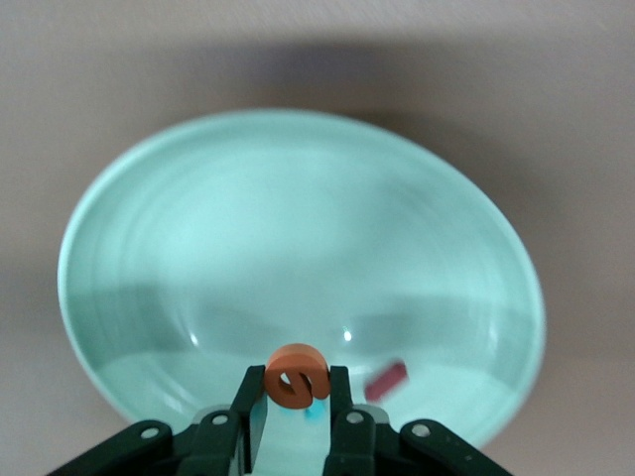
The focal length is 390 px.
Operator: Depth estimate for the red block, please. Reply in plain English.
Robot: Approximately 18.6 centimetres.
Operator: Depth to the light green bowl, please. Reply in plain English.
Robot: Roughly 16.4 centimetres from the viewpoint.
